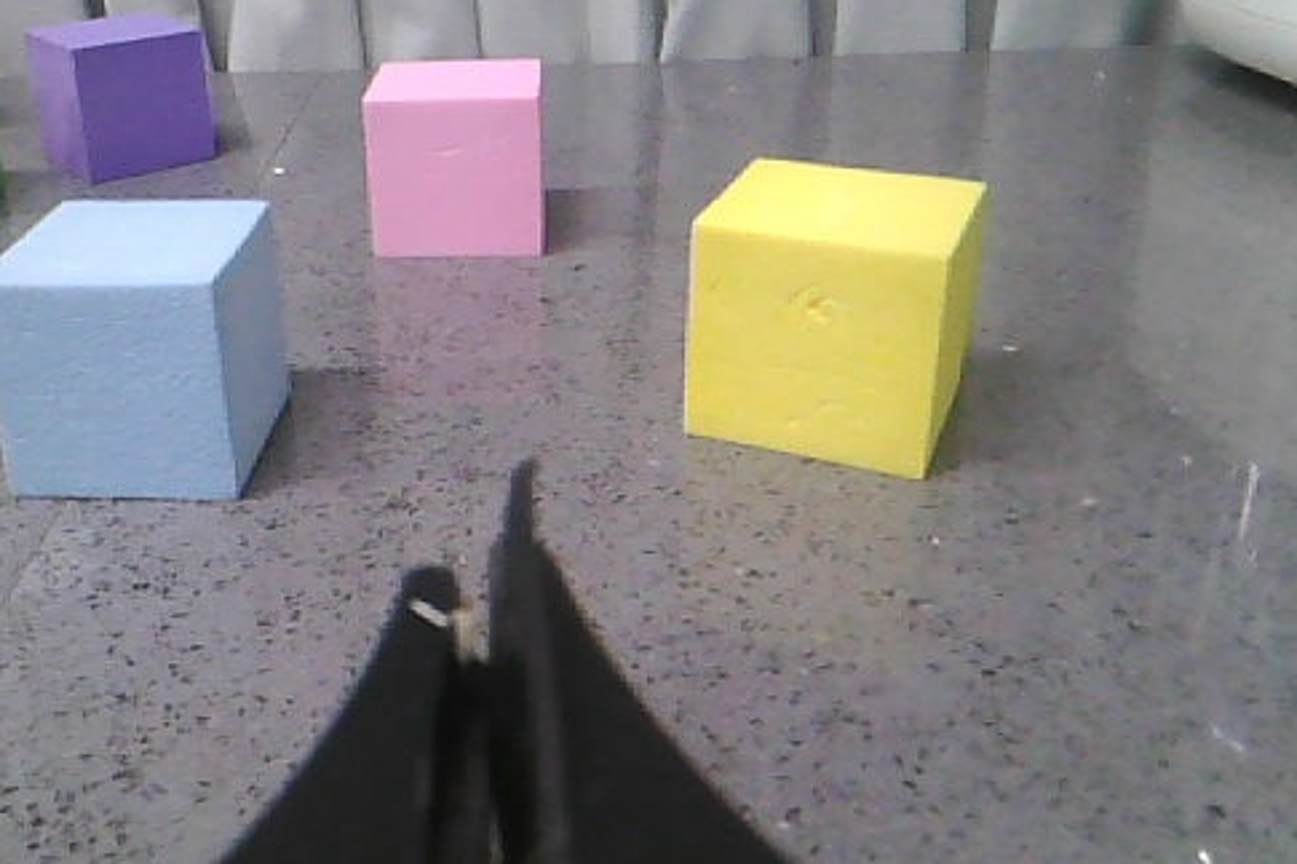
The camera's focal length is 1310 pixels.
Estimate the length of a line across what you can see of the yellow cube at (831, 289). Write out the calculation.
True size ≈ 7.9 cm
Endpoints: (814, 457), (845, 167)
Size in pixels = √((845 - 814)² + (457 - 167)²) = 292 px
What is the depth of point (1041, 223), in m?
0.492
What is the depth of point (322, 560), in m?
0.304
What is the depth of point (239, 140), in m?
0.641
